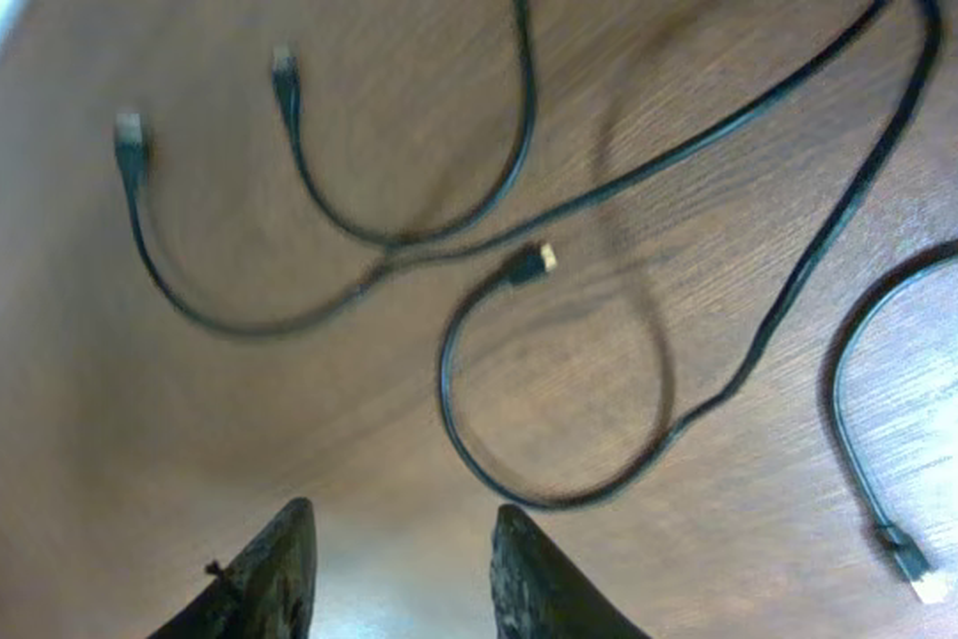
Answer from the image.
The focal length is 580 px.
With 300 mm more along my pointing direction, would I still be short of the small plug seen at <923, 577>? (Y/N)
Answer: N
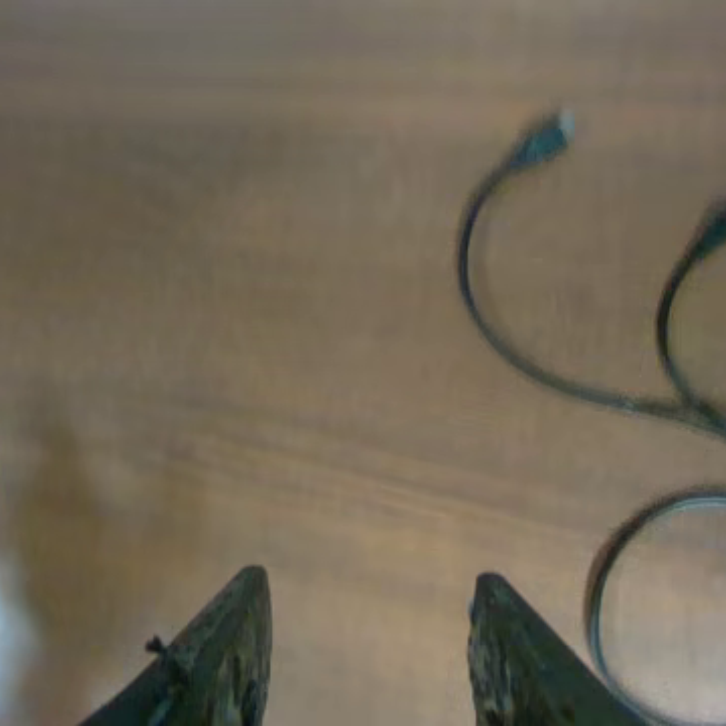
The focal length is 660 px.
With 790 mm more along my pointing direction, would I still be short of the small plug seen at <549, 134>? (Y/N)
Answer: N
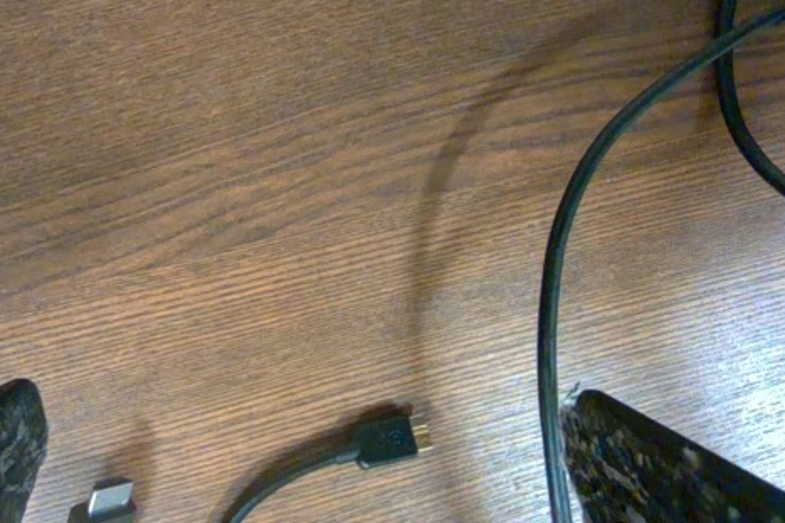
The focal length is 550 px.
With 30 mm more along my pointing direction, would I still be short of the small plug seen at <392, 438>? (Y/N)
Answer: Y
